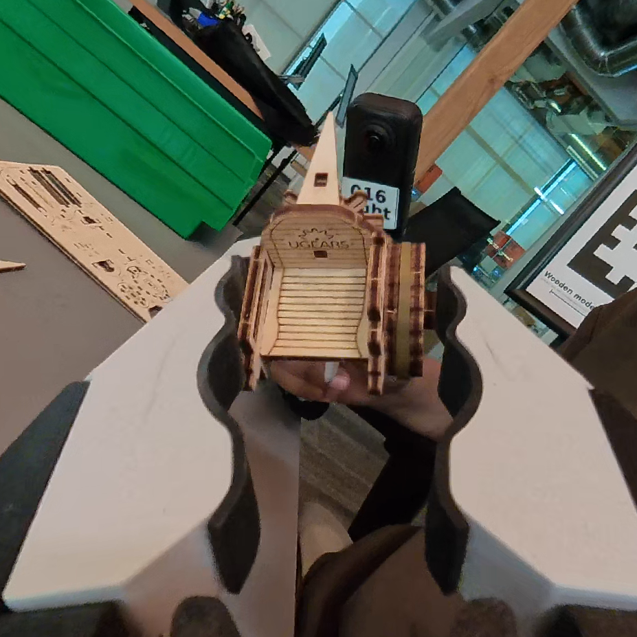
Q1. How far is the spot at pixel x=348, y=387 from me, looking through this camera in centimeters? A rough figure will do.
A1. 34 cm

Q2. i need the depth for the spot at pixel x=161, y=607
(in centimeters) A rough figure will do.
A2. 7 cm

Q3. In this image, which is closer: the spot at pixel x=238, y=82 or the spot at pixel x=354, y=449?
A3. the spot at pixel x=238, y=82

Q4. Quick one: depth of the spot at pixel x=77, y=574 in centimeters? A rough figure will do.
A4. 7 cm

